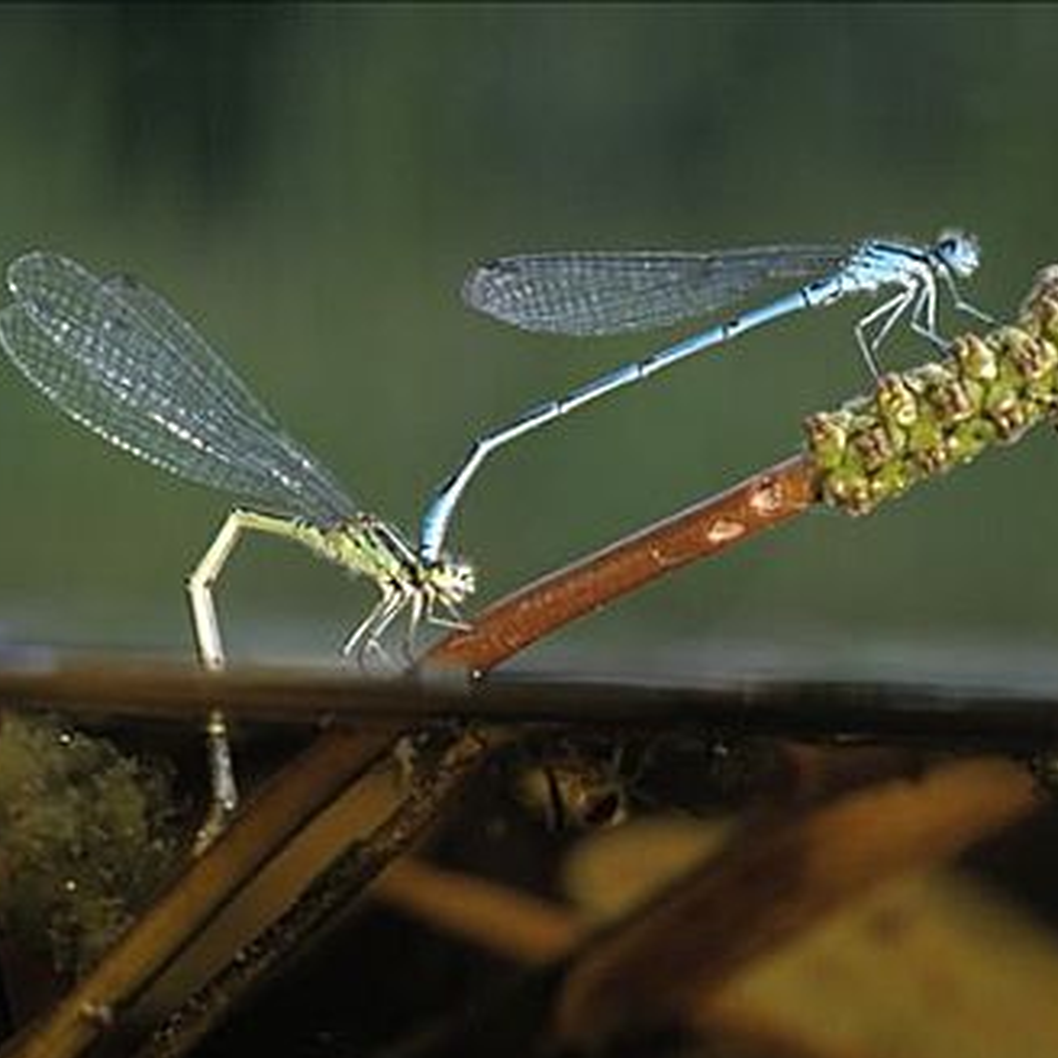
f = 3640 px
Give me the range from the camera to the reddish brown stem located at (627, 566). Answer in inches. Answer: 6.5
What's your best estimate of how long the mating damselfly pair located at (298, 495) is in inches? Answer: 2.0
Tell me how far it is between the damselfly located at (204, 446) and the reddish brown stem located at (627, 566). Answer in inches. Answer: 1.6
